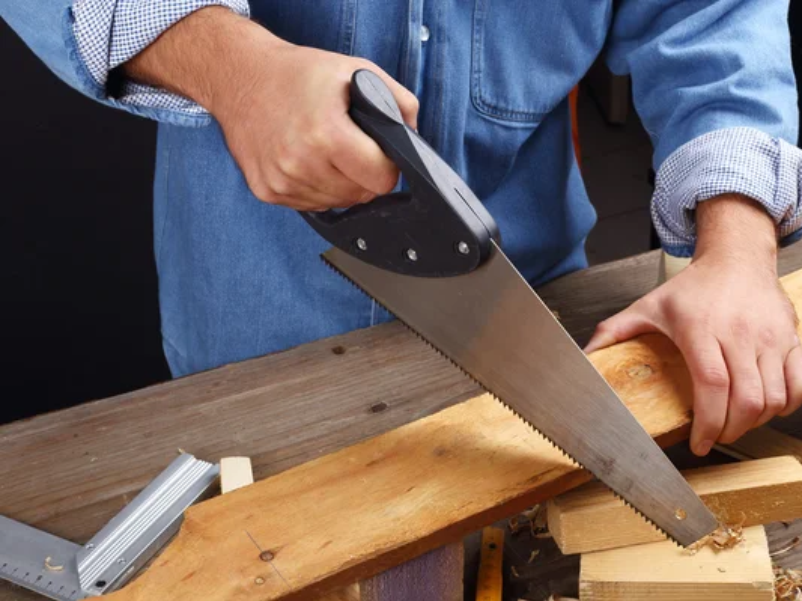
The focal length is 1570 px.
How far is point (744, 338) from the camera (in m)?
1.120
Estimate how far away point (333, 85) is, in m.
0.998
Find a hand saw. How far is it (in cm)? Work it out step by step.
Pixel: (492, 318)
Edges: (352, 79), (691, 539)
Apparent size = √((691 - 352)² + (539 - 79)²) = 571 px
Actual size ≈ 38.7 cm
Distance from the camera = focal length × actual size / apparent size = 1570 × 38.7 / 571 = 106.4 cm
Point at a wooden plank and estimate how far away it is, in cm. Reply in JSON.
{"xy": [713, 487], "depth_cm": 108.8}
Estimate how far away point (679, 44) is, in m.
1.298
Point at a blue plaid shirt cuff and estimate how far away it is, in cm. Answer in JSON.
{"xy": [736, 176], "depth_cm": 119.4}
